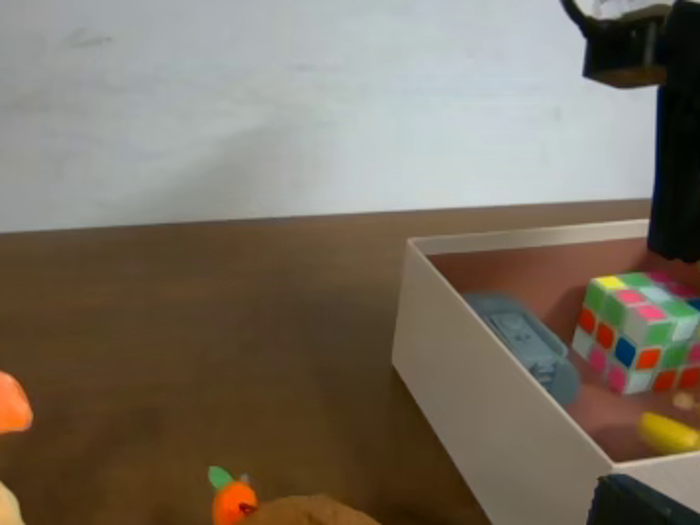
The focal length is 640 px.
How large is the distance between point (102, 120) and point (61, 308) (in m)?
0.186

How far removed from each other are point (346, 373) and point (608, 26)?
24.6 cm

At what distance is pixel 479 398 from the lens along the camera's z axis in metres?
0.316

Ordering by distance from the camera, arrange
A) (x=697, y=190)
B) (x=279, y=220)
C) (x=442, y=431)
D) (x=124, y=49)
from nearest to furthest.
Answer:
(x=697, y=190) → (x=442, y=431) → (x=124, y=49) → (x=279, y=220)

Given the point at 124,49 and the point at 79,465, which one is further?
the point at 124,49

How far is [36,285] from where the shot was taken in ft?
1.611

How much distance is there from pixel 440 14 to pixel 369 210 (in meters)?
0.196

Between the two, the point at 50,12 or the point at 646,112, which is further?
the point at 646,112

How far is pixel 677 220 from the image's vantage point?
311 mm

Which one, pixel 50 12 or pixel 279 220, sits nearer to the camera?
pixel 50 12

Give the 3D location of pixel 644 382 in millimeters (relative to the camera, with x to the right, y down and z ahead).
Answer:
(184, 76, 415)

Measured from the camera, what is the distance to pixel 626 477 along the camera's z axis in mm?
92

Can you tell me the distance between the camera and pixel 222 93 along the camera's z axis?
574 mm

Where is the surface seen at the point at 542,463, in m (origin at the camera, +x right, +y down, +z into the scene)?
(0.079, 0.083, 0.267)

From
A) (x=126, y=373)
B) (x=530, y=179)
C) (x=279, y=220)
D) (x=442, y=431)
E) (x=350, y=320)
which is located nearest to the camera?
(x=442, y=431)

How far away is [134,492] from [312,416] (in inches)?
4.42

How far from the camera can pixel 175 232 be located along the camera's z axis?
59.6 cm

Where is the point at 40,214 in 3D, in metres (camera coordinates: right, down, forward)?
(-0.291, -0.045, 0.574)

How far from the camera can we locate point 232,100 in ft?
1.899

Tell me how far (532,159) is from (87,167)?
450 millimetres

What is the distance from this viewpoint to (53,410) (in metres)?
0.362

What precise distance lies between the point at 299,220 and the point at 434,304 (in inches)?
11.98

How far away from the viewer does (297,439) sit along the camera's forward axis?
35.8 cm
